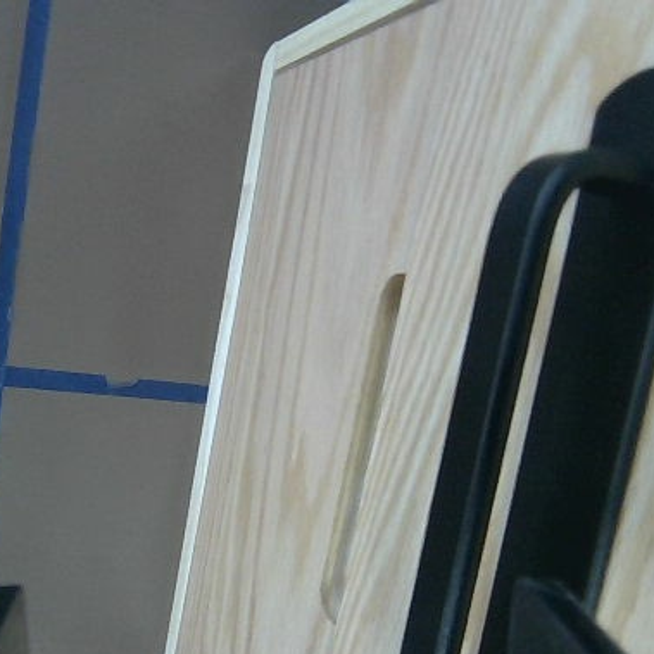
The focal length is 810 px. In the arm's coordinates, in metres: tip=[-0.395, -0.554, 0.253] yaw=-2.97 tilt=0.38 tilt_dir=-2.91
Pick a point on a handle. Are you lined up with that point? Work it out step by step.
Handle: pixel (637, 171)
Spot straight below the gripper: (50, 404)
Offset right in the picture: about 0.089 m
Offset up in the picture: about 0.085 m
Picture right, in the arm's axes = (cos(yaw), sin(yaw)) = (cos(-2.97), sin(-2.97)) = (-0.985, -0.171)
Picture up, in the arm's axes = (-sin(yaw), cos(yaw)) = (0.171, -0.985)
Move = offset right * picture right + offset up * picture up = 0.089 * (-0.985, -0.171) + 0.085 * (0.171, -0.985) = (-0.073, -0.099) m
New position = tip + move = (-0.395, -0.554) + (-0.073, -0.099) = (-0.468, -0.653) m
Distance to move = sqrt((-0.073)^2 + (-0.099)^2) = 0.123 m
Lined up (within 0.02 m)? 0.123 >= 0.02, so no
